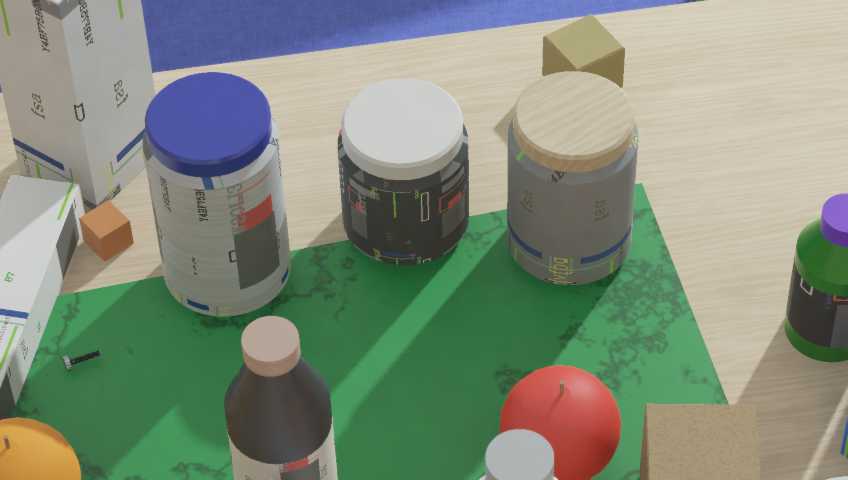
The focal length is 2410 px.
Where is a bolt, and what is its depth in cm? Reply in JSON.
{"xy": [79, 359], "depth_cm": 146.9}
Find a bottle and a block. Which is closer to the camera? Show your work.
Bottle: at (278, 409), depth ≈ 126.8 cm
Block: at (584, 50), depth ≈ 158.6 cm
Depths: 126.8 < 158.6
Closer: bottle
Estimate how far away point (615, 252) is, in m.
1.491
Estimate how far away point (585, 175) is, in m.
1.425
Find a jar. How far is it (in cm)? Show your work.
Pixel: (404, 171)
Opposite edges: (403, 78), (403, 264)
Span in pixels = 264 − 78 = 186 px
True span ≈ 11.7 cm
Depth = focal length × true span ÷ span in pixels = 2410 × 11.7 ÷ 186 = 151.6 cm
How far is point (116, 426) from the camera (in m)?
1.443
